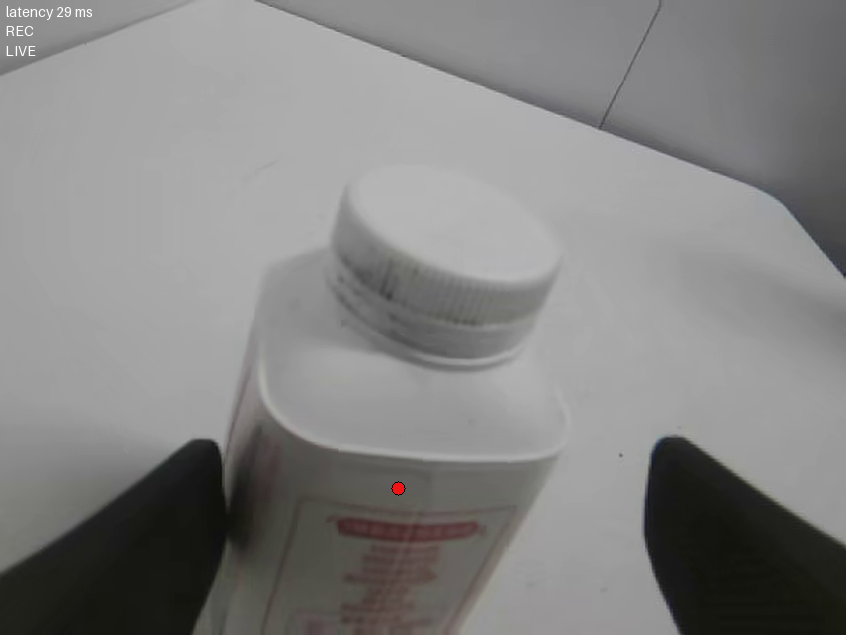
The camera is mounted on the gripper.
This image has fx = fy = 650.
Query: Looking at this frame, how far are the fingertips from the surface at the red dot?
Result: around 2.8 centimeters
